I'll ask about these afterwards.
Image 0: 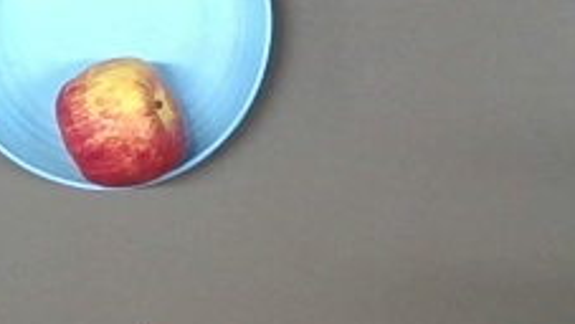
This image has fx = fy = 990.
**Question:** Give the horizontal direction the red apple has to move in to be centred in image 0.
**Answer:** right

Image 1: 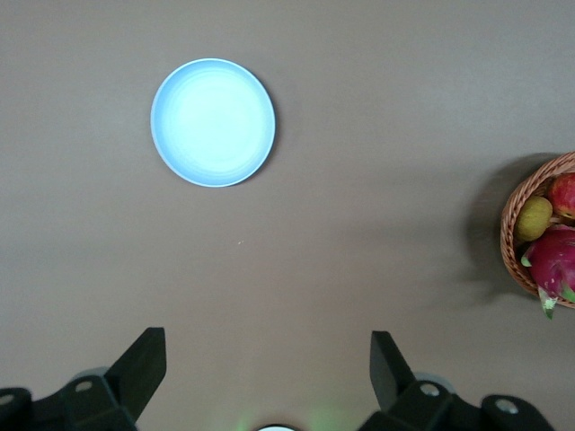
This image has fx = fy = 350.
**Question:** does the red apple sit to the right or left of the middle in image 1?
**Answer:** right

